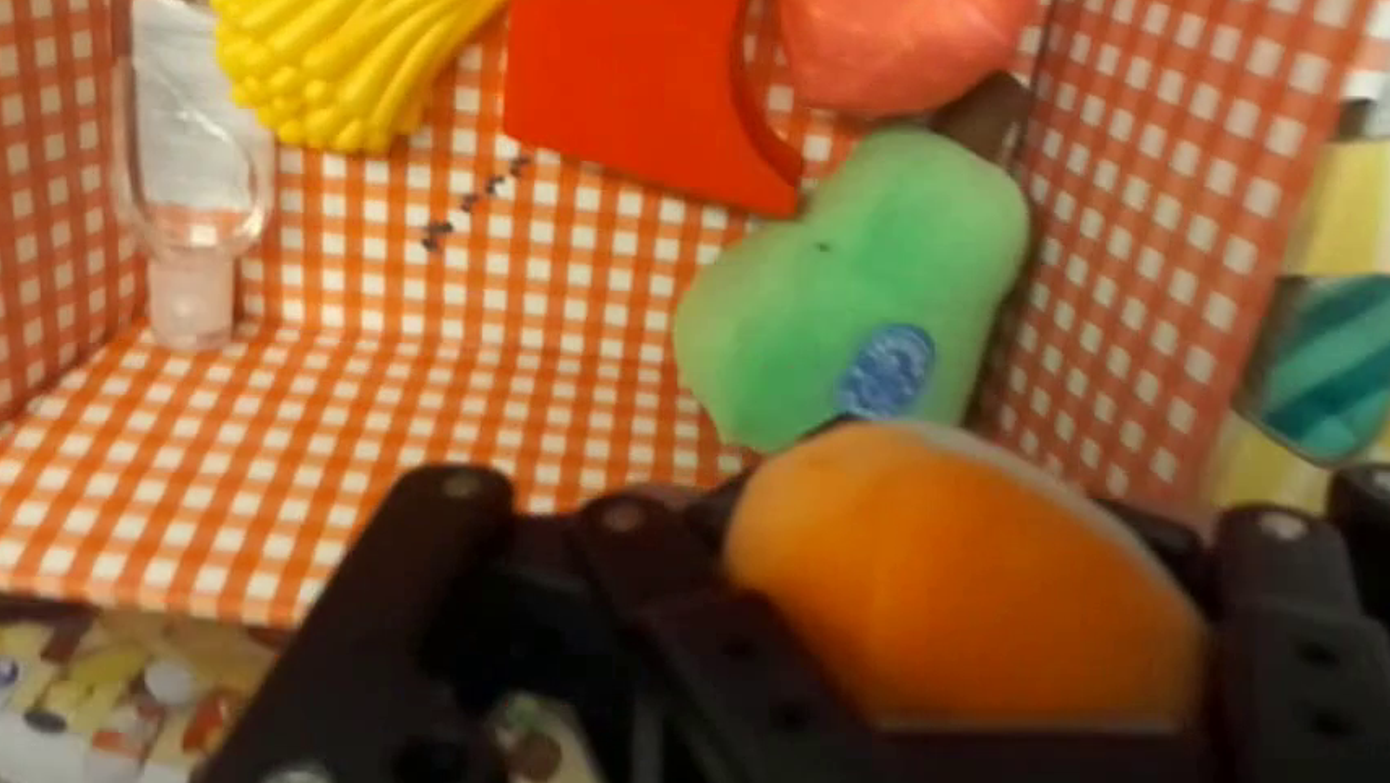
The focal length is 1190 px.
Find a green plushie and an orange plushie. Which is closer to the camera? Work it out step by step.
Green plushie: at (872, 288), depth ≈ 24.1 cm
Orange plushie: at (970, 580), depth ≈ 11.3 cm
Comparison: 11.3 < 24.1
Closer to the camera: orange plushie
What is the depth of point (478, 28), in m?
0.269
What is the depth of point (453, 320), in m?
0.316
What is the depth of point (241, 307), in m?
0.315
